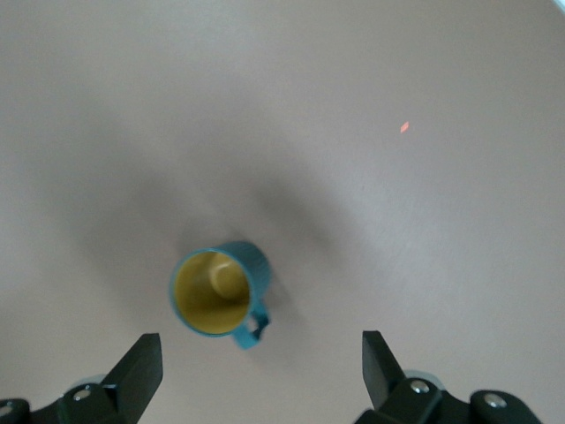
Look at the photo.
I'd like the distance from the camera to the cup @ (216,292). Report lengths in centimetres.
About 40.0 centimetres from the camera.
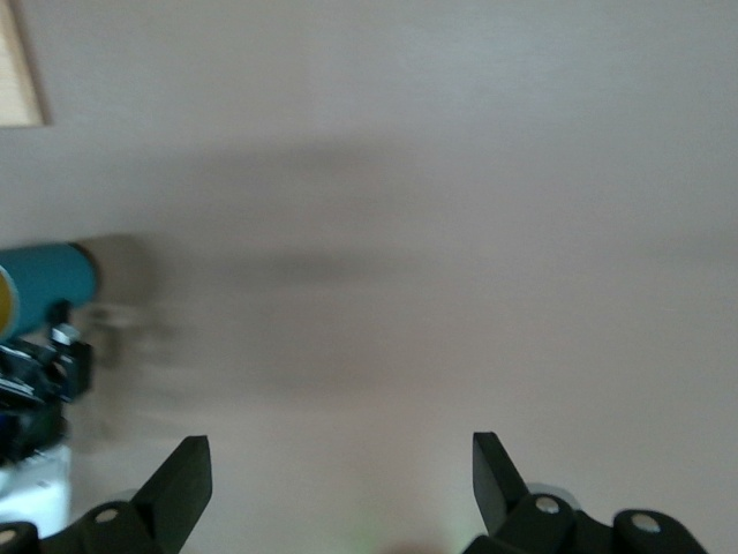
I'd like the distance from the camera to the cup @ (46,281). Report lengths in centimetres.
About 41.5 centimetres from the camera.
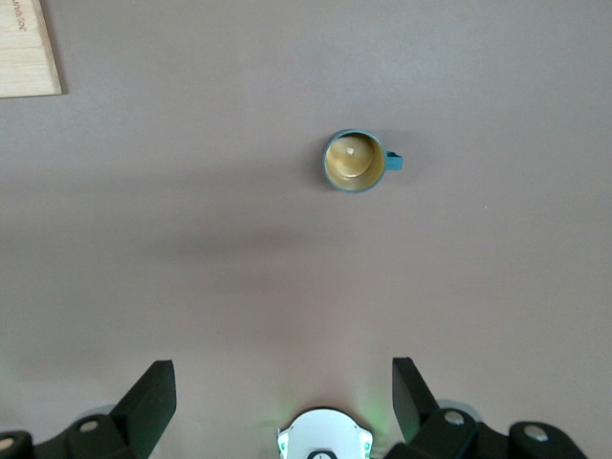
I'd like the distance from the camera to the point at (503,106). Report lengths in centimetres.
About 53.4 centimetres from the camera.
